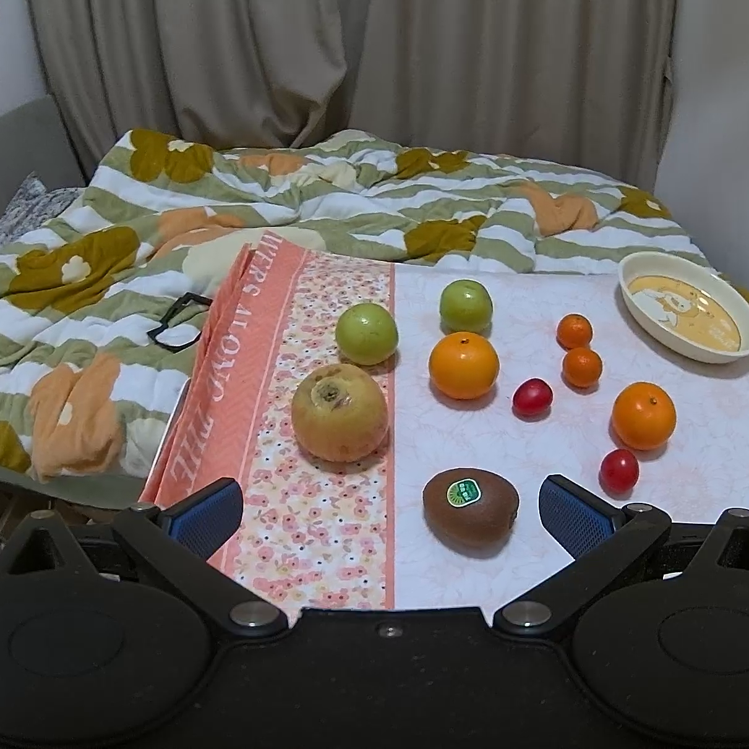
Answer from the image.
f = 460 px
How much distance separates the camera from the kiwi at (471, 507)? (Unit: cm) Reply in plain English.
Approximately 27.4 cm.
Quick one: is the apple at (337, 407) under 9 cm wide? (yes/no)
yes
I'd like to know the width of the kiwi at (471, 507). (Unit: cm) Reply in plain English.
I'd estimate 6.0 cm.
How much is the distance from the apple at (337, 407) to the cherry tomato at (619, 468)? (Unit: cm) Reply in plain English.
Roughly 21.1 cm.
